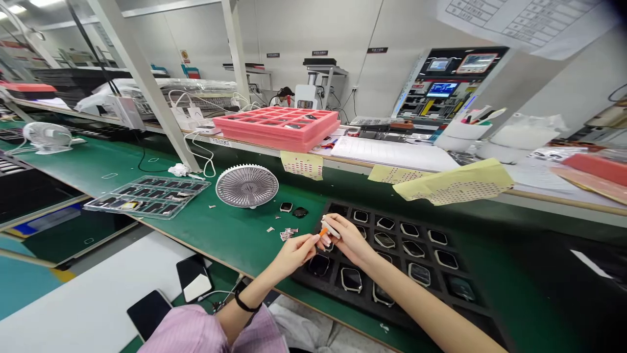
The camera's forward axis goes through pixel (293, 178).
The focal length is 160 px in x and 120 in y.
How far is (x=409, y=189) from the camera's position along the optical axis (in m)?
0.40

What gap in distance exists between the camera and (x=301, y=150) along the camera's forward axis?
43.6 centimetres

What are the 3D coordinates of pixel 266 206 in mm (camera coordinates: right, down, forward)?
(-93, 132, 545)

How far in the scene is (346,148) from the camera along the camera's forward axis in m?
0.46

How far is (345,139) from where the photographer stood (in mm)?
541

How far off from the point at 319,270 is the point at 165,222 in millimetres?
472

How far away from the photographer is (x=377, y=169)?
39.6 cm

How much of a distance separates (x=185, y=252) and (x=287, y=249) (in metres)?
0.55

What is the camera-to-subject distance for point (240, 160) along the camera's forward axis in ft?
3.96

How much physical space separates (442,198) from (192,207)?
2.378 ft

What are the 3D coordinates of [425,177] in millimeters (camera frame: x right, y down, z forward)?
(306, -1, 360)

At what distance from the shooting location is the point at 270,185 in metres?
0.45

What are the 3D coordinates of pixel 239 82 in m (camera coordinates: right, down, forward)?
(-0.265, -0.618, 0.760)

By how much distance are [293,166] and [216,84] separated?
0.72 metres

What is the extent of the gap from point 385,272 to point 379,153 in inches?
13.94

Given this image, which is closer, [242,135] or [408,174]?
[408,174]

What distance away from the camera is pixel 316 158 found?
1.452 feet

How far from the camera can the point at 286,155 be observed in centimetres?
48.7

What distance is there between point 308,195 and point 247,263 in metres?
0.35

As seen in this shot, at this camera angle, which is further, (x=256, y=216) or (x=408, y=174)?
(x=256, y=216)
